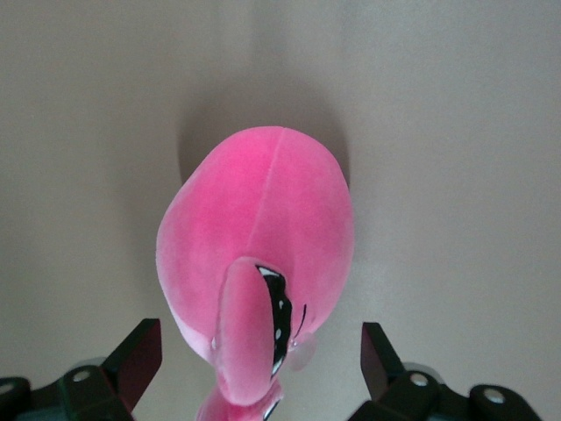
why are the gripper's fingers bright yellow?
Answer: they aren't yellow, the gripper's fingers are black or very dark.
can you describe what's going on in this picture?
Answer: a soft pink plush toy with a big rounded shape sits in the middle, against a plain pale grey surface. part of it has a black patch with white spots, and there's a shadow just above it. two dark gripper fingers poke in from the bottom left and bottom right.
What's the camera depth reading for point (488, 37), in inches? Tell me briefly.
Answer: 8.5 in.
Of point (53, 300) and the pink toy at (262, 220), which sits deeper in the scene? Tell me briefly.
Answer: That's point (53, 300).
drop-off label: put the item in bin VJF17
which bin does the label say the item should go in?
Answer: the label says it goes in bin VJF17.
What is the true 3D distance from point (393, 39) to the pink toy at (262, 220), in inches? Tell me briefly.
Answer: About 6.2 in, straight-line.
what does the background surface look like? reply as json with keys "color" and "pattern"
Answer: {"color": "pale grey", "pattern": "plain"}
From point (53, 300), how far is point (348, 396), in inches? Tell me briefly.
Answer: My estimate is 14.3 in.
